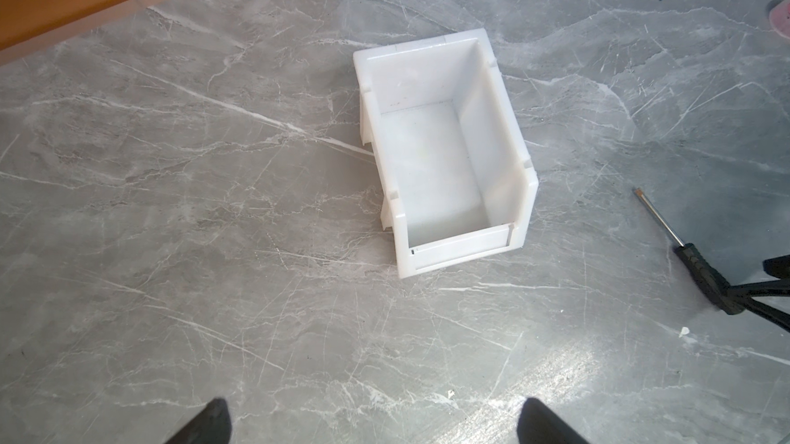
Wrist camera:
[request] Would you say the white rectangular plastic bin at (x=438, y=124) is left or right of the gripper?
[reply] right
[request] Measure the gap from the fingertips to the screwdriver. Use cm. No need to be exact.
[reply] ~40 centimeters
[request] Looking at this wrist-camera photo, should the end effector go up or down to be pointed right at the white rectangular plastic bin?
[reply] up
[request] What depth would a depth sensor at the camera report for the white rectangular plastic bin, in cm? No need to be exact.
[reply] ~33 centimeters
